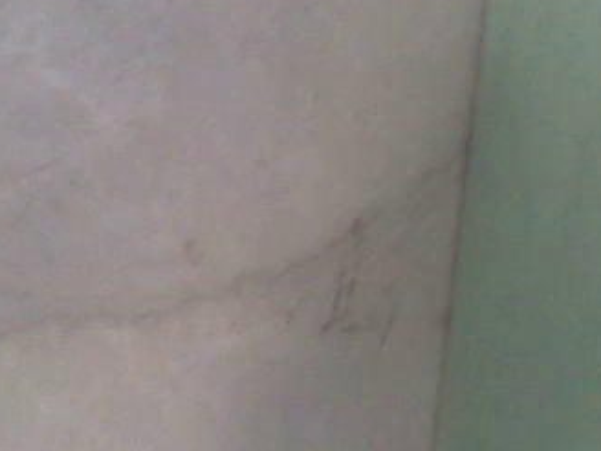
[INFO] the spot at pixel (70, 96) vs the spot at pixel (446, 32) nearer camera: spot at pixel (70, 96)
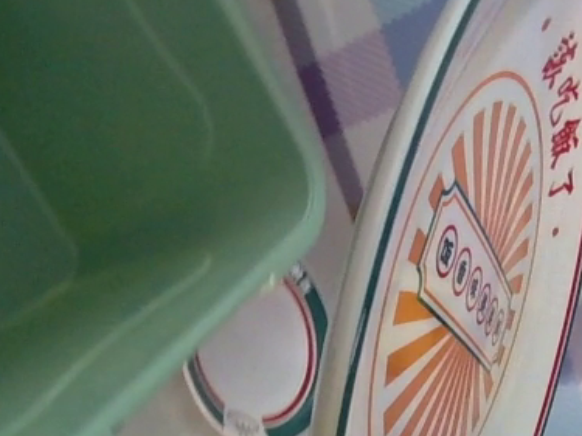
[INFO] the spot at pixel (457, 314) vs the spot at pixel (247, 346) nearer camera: spot at pixel (457, 314)
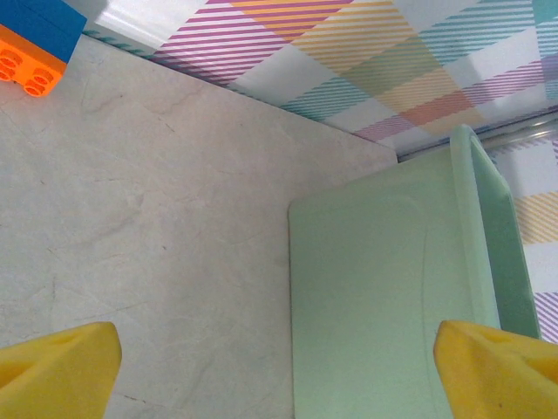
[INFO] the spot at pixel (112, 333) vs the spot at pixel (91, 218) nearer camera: spot at pixel (112, 333)
